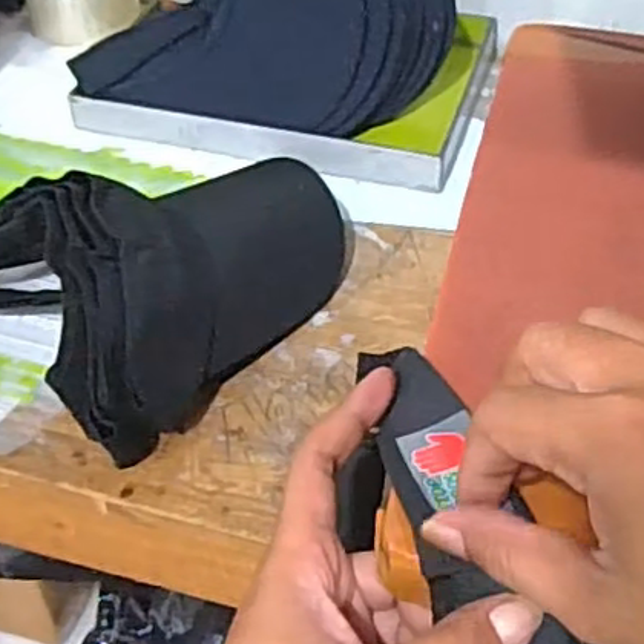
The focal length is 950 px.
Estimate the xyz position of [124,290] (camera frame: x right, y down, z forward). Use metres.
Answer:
(-0.110, -0.017, 0.533)

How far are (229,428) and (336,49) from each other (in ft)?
1.027

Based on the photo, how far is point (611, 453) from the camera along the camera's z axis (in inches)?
9.65

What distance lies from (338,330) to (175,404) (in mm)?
126

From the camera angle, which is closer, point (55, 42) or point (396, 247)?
point (396, 247)

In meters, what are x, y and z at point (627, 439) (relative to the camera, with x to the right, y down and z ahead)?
(0.079, 0.030, 0.243)

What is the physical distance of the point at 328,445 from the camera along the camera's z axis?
1.195 ft

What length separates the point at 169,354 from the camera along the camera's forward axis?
21.31 inches

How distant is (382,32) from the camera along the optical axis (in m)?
0.716

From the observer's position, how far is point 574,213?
1.481 ft

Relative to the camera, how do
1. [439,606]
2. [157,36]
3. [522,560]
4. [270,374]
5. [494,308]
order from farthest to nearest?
[157,36], [270,374], [494,308], [439,606], [522,560]

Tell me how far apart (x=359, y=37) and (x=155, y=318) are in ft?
0.965

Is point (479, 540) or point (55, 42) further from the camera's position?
point (55, 42)

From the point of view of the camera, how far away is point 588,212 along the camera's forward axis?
1.485 ft

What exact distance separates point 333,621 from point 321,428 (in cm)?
7.6

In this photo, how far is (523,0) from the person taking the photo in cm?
82.3

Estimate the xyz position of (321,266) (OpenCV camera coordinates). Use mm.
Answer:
(0, -37, 633)

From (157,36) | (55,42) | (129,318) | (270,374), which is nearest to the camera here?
(129,318)

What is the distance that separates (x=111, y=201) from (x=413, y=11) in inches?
11.48

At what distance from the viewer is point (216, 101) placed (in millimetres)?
747

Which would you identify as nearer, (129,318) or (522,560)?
(522,560)

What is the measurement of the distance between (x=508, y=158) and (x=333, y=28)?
28.0cm

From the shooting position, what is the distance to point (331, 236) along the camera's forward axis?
644 millimetres
